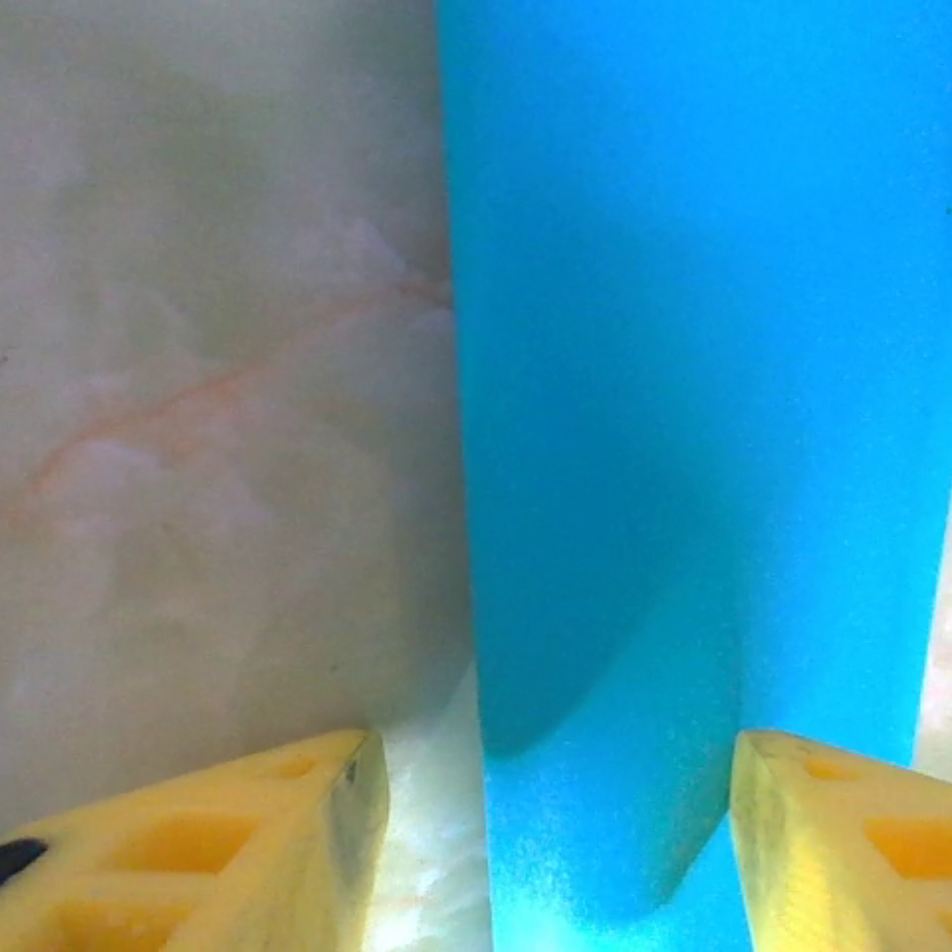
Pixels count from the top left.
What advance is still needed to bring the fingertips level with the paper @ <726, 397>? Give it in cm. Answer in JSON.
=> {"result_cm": 2.6}
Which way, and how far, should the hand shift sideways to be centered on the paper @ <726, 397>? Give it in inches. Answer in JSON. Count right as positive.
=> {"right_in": 0.9}
